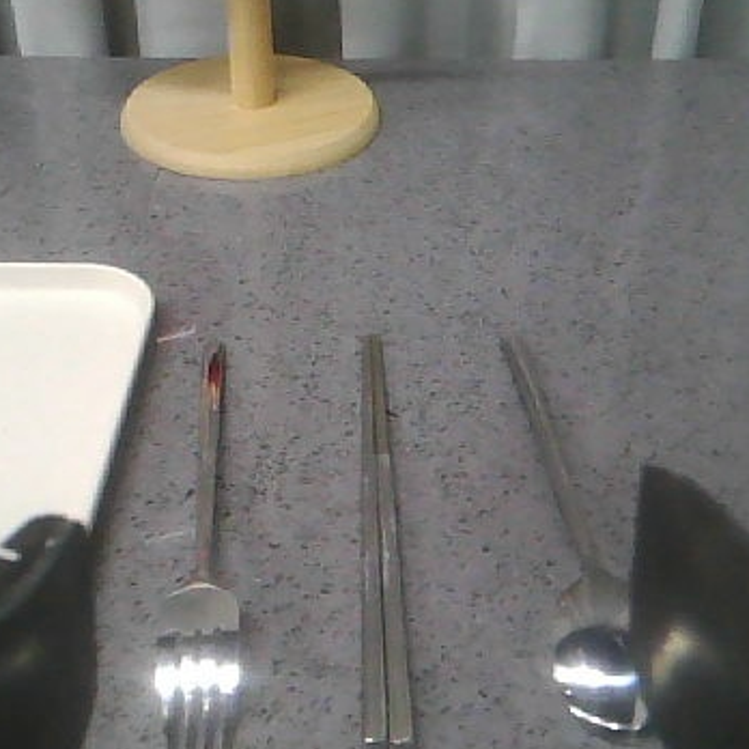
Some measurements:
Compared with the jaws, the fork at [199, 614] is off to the left.
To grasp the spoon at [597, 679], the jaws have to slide right.
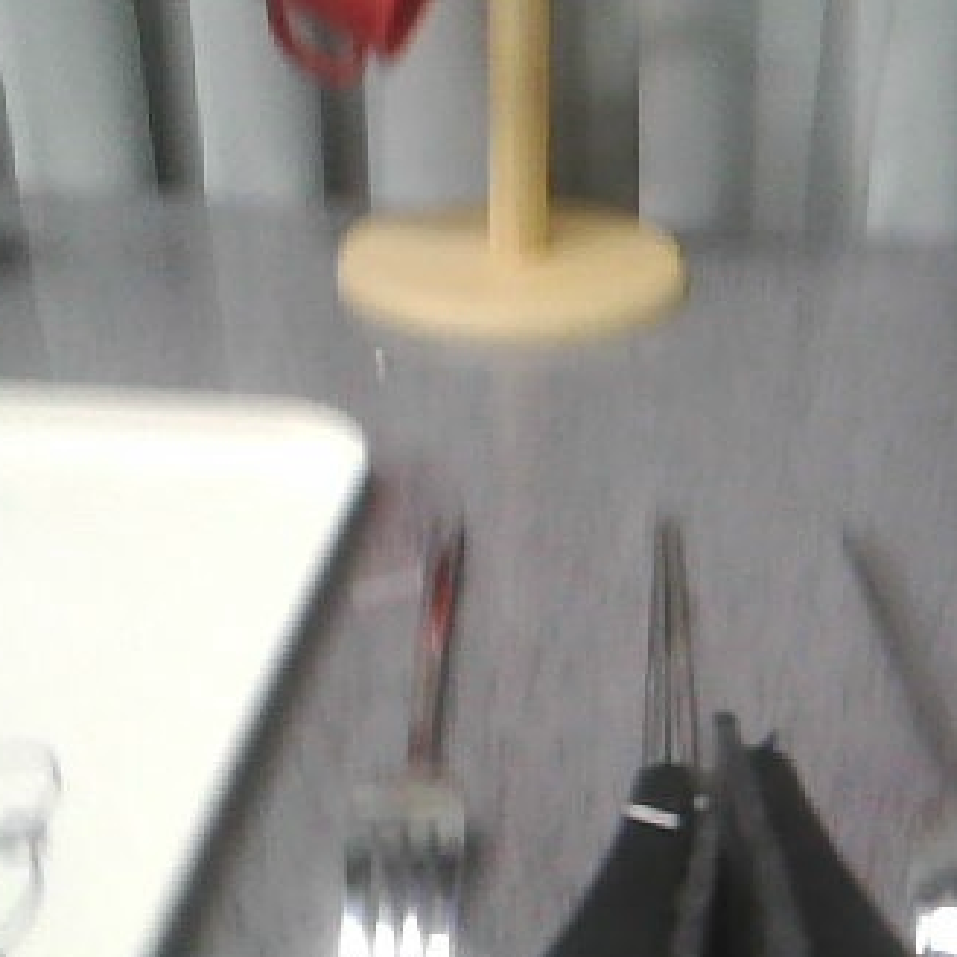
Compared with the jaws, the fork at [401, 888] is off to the left.
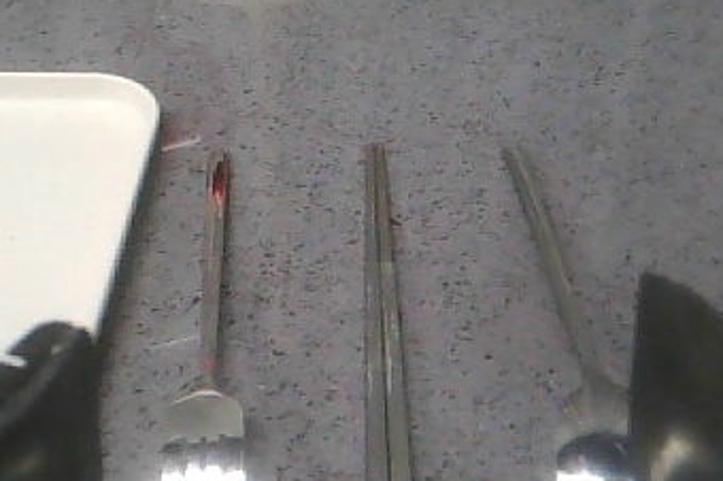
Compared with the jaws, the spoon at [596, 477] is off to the right.
